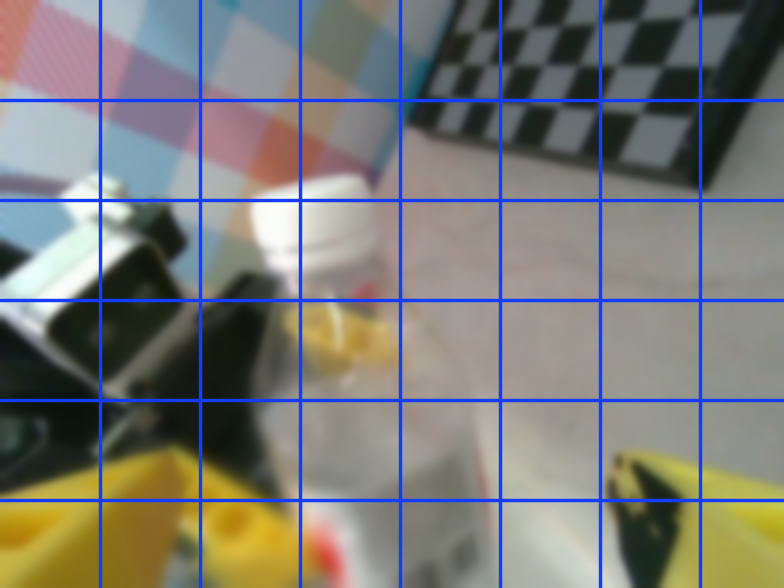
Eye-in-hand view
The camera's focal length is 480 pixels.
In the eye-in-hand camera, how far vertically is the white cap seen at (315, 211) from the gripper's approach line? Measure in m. 0.040 up
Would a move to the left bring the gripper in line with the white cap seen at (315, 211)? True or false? True
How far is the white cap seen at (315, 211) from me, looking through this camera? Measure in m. 0.114
